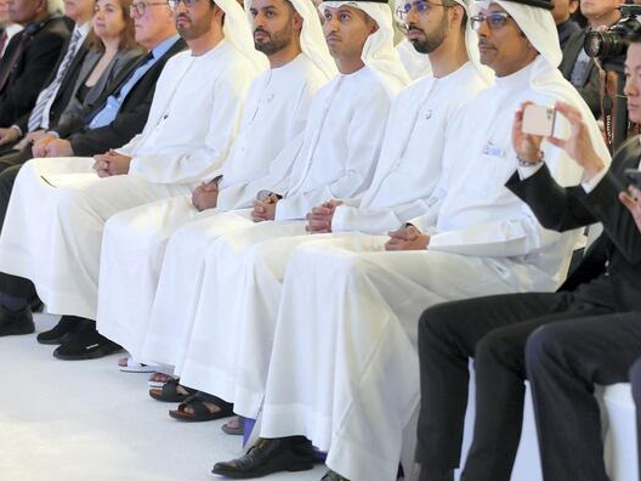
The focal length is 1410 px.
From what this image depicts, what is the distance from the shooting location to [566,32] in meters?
6.21

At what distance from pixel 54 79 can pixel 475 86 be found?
308 cm

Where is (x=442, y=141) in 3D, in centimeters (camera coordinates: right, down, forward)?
(38, -31, 437)

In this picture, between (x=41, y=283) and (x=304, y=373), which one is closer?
(x=304, y=373)

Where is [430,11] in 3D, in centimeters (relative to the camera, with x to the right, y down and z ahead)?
(34, -72, 442)

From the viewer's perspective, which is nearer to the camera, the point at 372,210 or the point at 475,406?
the point at 475,406

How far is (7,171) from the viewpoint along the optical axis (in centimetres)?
619

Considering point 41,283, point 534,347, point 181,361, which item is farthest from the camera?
point 41,283

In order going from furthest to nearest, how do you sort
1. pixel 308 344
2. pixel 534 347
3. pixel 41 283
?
1. pixel 41 283
2. pixel 308 344
3. pixel 534 347

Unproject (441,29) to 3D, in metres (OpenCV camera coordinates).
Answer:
(0.38, -0.66, 4.44)

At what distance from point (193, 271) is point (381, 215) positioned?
2.44 feet

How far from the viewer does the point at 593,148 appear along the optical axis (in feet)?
10.8

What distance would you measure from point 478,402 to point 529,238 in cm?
66

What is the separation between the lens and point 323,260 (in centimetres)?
394

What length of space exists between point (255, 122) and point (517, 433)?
2181mm

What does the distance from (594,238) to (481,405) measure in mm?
965

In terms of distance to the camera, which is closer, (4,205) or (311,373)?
(311,373)

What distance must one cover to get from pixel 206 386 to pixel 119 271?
0.91 metres

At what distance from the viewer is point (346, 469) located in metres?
3.75

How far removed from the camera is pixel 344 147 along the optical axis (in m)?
4.84

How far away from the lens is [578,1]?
269 inches

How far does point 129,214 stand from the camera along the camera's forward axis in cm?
534

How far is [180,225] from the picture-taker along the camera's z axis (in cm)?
521
